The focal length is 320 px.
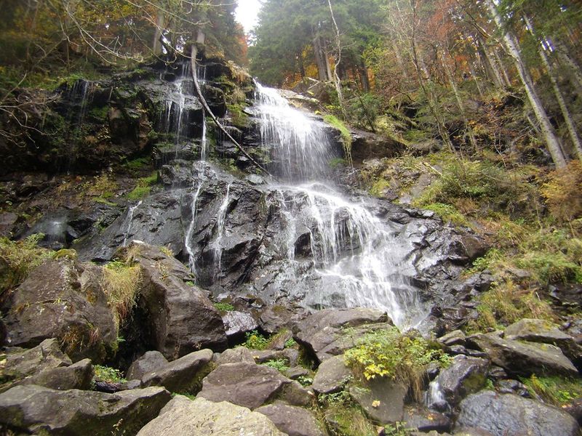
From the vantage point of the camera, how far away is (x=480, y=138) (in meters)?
14.6

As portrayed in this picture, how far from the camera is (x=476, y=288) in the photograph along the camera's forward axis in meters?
7.26

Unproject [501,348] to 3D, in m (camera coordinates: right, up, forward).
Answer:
(2.90, -1.80, 4.38)

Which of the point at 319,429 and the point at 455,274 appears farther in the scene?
the point at 455,274

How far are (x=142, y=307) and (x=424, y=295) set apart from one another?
6150mm

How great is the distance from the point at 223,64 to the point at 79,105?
7.15 metres

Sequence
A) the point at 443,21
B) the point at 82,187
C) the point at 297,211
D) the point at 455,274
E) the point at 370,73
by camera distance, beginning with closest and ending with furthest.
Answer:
the point at 455,274 < the point at 297,211 < the point at 82,187 < the point at 443,21 < the point at 370,73

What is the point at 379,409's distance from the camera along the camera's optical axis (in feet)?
11.1

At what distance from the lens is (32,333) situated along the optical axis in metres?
3.76

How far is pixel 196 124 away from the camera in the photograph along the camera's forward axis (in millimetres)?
13742

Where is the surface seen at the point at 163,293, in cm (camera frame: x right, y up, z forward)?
(-219, -131, 546)

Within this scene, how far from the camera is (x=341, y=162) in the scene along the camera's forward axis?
1477 cm

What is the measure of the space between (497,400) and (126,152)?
14.1 meters

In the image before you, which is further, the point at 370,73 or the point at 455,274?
the point at 370,73

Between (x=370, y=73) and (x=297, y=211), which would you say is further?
(x=370, y=73)

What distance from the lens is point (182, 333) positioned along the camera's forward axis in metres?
5.04

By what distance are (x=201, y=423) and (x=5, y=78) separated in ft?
40.4

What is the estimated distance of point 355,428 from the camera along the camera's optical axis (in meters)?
3.17

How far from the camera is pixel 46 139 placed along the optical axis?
11.9 m

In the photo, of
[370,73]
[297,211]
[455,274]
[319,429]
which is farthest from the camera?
[370,73]

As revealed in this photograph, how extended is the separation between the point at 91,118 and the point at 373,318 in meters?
13.2

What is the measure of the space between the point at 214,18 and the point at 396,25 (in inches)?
473

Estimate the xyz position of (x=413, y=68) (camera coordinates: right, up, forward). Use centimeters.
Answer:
(759, 925, 1967)
